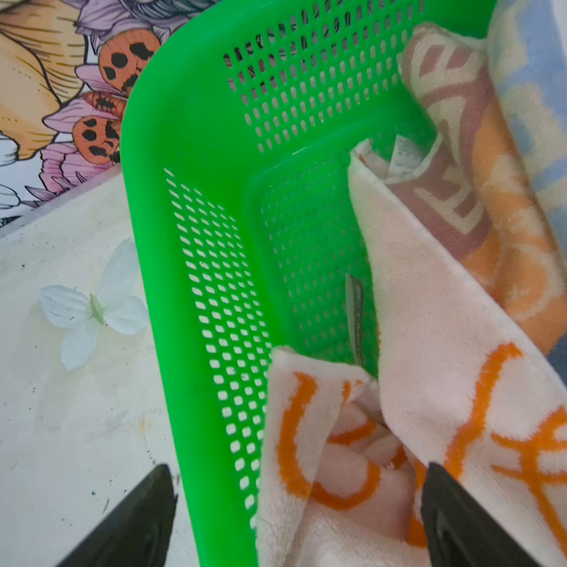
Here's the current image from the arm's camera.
Question: From the camera's perspective, if the gripper moves sideways to knock the white care label at pixel 405,156 aside, is the gripper side farthest from the white care label at pixel 405,156 its left or right? Return JSON.
Answer: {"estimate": "left"}

Question: If the image were flipped top to bottom before planning, on which side, left or right, would the orange-and-cream towel at pixel 468,402 appear? Return JSON.
Answer: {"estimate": "right"}

Question: Would a leftward sideways sweep of the gripper, in the camera's view, be the direction that could clip the white care label at pixel 405,156? Return JSON.
Answer: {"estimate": "no"}

